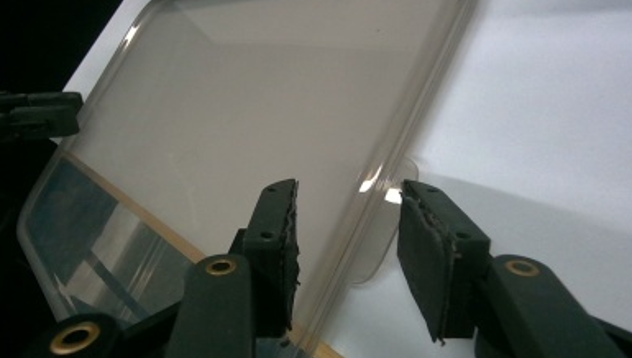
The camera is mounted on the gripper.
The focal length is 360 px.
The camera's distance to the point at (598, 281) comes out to 80 mm.
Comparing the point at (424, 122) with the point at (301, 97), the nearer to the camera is the point at (424, 122).
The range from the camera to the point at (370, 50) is 152 mm.
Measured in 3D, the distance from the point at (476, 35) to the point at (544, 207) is 67 mm.
